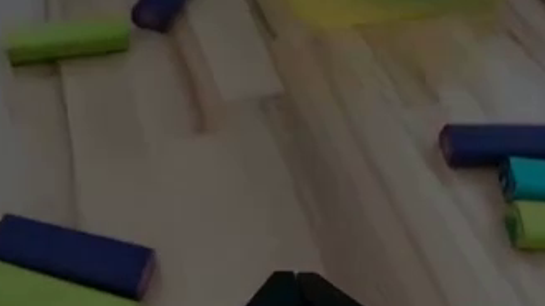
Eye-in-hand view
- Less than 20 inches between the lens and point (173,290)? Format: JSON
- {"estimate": true}
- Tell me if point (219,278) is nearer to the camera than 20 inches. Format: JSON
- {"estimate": true}
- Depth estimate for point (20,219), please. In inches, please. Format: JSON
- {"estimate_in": 10}
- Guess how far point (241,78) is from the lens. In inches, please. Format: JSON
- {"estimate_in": 14}
